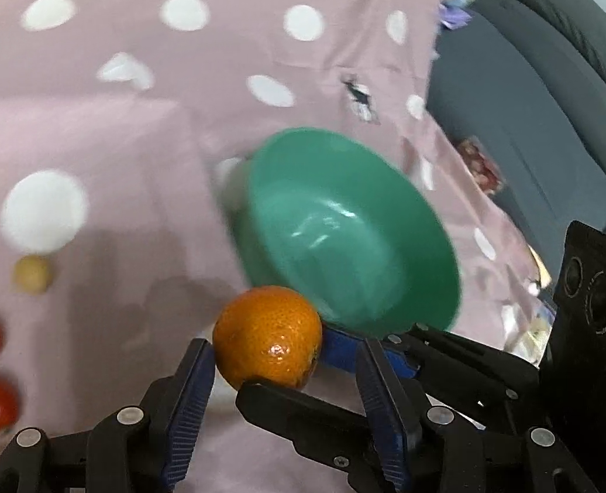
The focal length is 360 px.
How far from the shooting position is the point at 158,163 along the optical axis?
273 mm

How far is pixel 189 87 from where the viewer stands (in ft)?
1.211

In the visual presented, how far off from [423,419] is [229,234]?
0.204 m

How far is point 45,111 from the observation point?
22.8cm

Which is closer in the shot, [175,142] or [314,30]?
[175,142]

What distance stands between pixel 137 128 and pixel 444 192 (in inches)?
21.25

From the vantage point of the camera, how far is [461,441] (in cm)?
6.6

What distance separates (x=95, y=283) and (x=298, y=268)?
6.56 inches

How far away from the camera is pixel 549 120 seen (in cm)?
68.9

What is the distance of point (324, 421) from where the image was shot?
0.096 metres

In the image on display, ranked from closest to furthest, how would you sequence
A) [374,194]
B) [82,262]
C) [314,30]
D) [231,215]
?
[82,262] < [231,215] < [374,194] < [314,30]

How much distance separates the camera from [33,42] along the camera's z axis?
0.276 m

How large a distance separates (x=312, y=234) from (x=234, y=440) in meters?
0.206

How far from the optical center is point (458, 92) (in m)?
0.689

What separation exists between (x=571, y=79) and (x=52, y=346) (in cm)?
111.3

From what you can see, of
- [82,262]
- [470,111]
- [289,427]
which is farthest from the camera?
[470,111]

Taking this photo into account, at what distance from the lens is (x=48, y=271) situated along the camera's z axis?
0.186 m

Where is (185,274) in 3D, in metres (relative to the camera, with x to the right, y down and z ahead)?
(-0.080, 0.019, 0.236)

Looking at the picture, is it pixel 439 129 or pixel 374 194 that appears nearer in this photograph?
pixel 374 194

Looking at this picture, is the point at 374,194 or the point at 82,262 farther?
the point at 374,194

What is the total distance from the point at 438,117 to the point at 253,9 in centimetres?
44.4

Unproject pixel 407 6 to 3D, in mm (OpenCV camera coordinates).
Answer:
(205, -459, 558)

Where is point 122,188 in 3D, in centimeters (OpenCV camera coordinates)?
(-14.0, -4.6, 25.4)
